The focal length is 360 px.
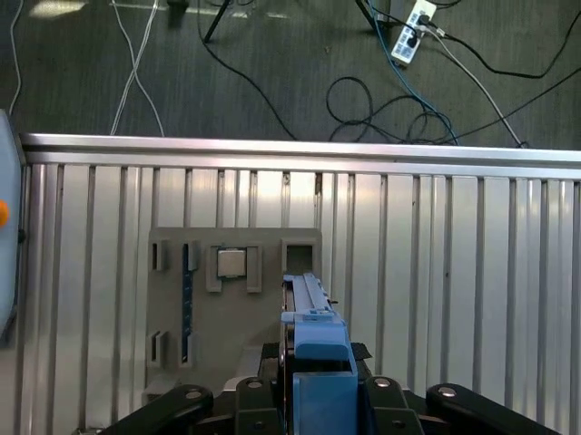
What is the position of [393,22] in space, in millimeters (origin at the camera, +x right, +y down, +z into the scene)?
(371, -704, 1258)

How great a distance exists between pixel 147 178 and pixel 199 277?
139mm

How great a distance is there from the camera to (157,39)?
1307 mm

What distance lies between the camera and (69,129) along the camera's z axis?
51.40 inches

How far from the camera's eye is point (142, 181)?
44.2cm

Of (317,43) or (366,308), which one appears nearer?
(366,308)

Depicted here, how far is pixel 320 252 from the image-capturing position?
433 millimetres

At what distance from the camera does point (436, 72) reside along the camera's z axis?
1.295 meters

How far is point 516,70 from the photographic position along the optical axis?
1304 millimetres

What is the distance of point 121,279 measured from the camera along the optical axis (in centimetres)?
44.3

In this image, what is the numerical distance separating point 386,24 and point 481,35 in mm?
361

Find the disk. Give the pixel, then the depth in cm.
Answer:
(308, 294), 19.1 cm

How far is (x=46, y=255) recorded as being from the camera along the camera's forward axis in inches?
17.33

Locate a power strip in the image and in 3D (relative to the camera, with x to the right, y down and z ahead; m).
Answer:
(408, 33), at (0.427, -0.674, 1.275)

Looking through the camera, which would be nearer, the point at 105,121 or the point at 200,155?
the point at 200,155

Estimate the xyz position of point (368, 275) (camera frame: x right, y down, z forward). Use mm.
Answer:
(97, 65, 439)

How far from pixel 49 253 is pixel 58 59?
121.4 centimetres

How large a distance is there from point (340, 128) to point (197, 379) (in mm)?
1056

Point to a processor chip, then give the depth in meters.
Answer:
[231, 263], 0.422 meters

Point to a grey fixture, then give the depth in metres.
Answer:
(300, 255), 0.419 metres
